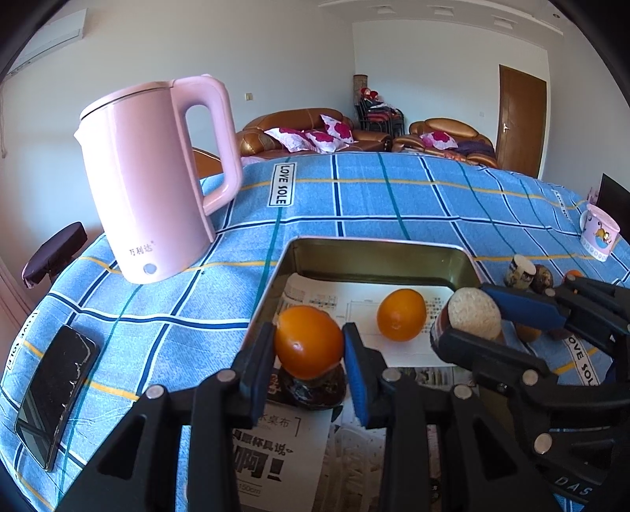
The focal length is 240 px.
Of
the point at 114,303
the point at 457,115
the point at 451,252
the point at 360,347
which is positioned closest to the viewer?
the point at 360,347

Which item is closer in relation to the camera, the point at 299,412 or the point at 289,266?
the point at 299,412

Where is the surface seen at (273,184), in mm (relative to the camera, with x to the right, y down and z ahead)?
(-51, -125, 339)

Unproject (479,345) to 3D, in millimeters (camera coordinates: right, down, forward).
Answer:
(71, 31, 77)

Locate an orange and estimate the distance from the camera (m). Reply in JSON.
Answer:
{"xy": [308, 342], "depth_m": 0.101}

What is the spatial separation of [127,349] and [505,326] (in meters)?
0.331

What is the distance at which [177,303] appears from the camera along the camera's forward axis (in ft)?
0.665

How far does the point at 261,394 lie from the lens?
3.04 inches

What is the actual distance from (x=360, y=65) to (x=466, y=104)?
6.554 ft

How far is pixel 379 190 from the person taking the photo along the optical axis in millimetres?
321

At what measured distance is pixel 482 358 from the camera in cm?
7.5

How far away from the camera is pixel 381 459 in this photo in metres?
0.099

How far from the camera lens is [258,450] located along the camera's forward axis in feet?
0.343

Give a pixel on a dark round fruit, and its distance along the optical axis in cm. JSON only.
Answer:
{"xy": [315, 388], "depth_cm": 12.0}

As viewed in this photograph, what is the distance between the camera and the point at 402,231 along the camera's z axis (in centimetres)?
27.0

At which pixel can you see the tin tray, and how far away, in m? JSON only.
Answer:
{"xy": [378, 256], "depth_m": 0.193}

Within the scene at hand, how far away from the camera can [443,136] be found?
101.48 inches

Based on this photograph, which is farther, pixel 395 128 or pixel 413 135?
pixel 395 128

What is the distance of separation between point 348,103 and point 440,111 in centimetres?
157.4

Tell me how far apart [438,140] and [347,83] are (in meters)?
1.906
